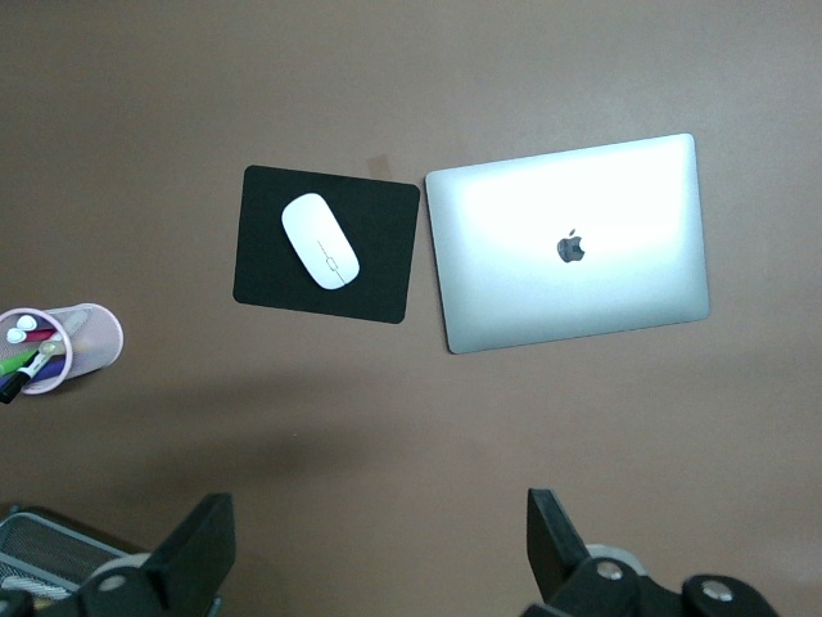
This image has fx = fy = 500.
1. If this photo were flipped vertically, top to bottom, would the silver-grey laptop be on the right or left side of the white mouse?
Right
2. If the robot visits the silver-grey laptop first and then the white mouse, which way does it travel between them, right or left?
Left
3. Centered and lined up on top of the white mouse, would the silver-grey laptop extend past both ends of it?
Yes
